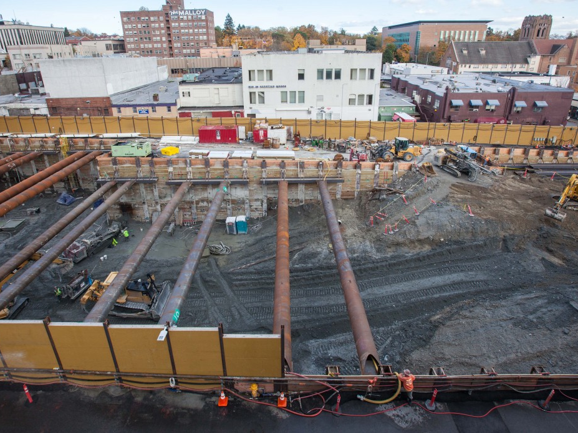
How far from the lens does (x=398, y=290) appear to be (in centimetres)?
2272

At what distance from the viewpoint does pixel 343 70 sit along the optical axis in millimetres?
45140

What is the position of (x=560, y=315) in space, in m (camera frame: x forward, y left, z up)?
(20.03, -14.61, -5.33)

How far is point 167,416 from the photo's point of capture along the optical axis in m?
10.3

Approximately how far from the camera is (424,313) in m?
20.9

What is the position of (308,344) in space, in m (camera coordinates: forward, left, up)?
(19.07, -1.03, -6.63)

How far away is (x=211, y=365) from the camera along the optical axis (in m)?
10.6

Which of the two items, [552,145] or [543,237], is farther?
[552,145]

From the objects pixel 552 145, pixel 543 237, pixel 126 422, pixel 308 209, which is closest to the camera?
pixel 126 422

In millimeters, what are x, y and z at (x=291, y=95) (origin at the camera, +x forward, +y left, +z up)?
(46451, -301, 15314)

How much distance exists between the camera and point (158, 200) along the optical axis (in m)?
34.2

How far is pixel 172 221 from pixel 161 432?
79.6 feet

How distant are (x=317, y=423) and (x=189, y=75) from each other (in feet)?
222

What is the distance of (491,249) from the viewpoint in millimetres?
25689

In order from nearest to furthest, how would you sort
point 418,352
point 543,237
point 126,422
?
point 126,422
point 418,352
point 543,237

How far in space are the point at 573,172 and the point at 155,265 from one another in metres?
39.8

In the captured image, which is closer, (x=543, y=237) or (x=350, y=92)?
(x=543, y=237)

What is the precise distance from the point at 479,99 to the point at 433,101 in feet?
19.2

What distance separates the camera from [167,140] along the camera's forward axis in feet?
134

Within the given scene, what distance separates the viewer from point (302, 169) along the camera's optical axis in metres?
32.8

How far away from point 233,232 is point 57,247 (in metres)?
12.9

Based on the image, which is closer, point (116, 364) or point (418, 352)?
point (116, 364)

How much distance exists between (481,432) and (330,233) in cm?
1435
